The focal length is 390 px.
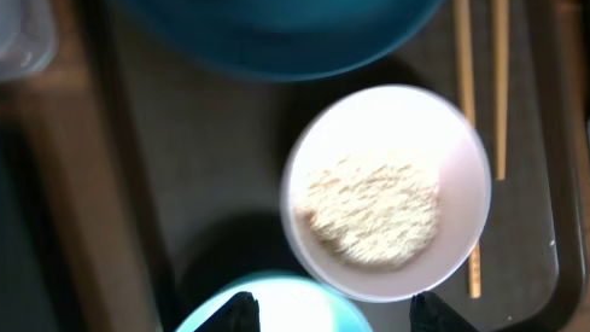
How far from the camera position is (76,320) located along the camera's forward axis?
230mm

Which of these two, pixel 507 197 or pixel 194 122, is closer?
pixel 194 122

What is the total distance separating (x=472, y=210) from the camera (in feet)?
0.739

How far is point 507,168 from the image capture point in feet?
0.886

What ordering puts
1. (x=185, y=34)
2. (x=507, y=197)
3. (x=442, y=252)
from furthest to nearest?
(x=507, y=197)
(x=442, y=252)
(x=185, y=34)

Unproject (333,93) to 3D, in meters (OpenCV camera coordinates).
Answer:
(0.025, -0.046, 0.251)

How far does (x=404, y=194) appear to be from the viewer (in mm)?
244

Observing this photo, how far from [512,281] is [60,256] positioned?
0.299 m

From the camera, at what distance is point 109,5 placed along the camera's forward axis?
231mm

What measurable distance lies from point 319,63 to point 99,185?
144 millimetres

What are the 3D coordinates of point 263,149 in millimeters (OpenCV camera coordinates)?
(-19, -10, 247)

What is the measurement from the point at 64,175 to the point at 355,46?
17.9 cm

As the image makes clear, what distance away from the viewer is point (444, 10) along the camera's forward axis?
25.9cm

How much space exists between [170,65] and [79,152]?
71 millimetres

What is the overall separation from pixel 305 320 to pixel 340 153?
107mm

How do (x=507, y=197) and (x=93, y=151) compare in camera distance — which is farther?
(x=507, y=197)

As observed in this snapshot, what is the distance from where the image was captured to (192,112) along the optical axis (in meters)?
0.240

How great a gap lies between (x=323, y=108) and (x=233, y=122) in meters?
0.057

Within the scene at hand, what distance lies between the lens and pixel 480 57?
0.866 ft

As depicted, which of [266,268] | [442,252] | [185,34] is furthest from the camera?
[266,268]

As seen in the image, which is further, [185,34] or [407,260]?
[407,260]

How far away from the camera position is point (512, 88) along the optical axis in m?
0.268

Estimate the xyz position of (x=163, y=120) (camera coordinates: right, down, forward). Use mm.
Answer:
(-76, -27, 238)
